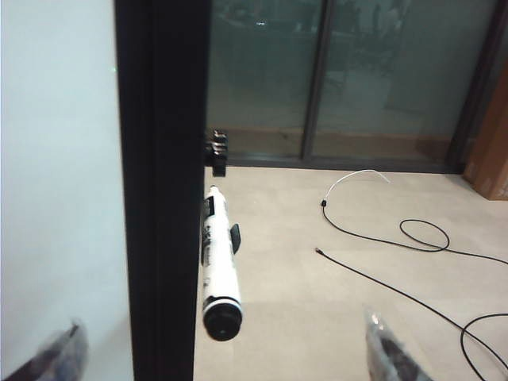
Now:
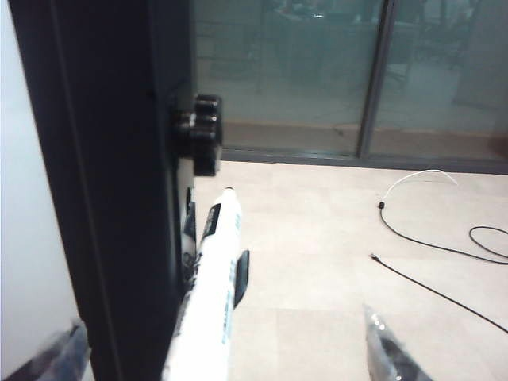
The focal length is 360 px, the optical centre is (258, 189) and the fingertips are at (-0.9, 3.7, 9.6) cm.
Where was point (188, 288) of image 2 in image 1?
[207, 243]
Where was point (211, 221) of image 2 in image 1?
[208, 207]
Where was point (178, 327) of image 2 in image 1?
[206, 262]
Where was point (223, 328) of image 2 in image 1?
[231, 261]
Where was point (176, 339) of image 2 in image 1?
[209, 267]
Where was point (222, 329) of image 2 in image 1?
[231, 262]
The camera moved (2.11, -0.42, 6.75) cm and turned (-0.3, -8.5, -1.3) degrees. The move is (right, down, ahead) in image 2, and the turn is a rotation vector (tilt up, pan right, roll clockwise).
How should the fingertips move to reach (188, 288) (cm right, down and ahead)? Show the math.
Same point in image 1: (207, 243)
Lens distortion: small
Corrected for the turn = (207, 243) rotated by (0.3, 8.5, 1.3) degrees = (260, 240)
Parallax in x = 260 - 188 = 72 px
Pixels from centre = 260 - 258 = 2 px
Depth = (focal length * move right - pixels from centre * move ahead) / parallax = (360 * 2.11 - 2 * 6.75) / 72 = (759.6 - 13.5) / 72 = 746.1 / 72 = 10.4 cm
Right of the camera = (x - centre x) * depth / focal length = (188 - 258) * 10.4 / 360 = -2.0 cm
Down from the camera = (y - centre y) * depth / focal length = (288 - 189) * 10.4 / 360 = 2.9 cm
Offset = (right, down, depth) - fingertips = (-2.0, 2.9, 10.4) - (-0.9, 3.7, 9.6) = (-1.1, -0.8, 0.8) cm
Between the fingers? maybe
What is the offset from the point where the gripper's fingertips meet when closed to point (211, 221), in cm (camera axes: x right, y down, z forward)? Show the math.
Same point in image 1: (208, 207)
Lens distortion: small
Corrected for the turn = (208, 207) rotated by (0.3, 8.5, 1.3) degrees = (261, 204)
Parallax in x = 261 - 211 = 50 px
Pixels from centre = 261 - 258 = 3 px
Depth = (focal length * move right - pixels from centre * move ahead) / parallax = (360 * 2.11 - 3 * 6.75) / 50 = (759.6 - 20.25) / 50 = 739.35 / 50 = 14.8 cm
Right of the camera = (x - centre x) * depth / focal length = (211 - 258) * 14.8 / 360 = -1.9 cm
Down from the camera = (y - centre y) * depth / focal length = (221 - 189) * 14.8 / 360 = 1.3 cm
Offset = (right, down, depth) - fingertips = (-1.9, 1.3, 14.8) - (-0.9, 3.7, 9.6) = (-1.0, -2.4, 5.2) cm
Between the fingers? no
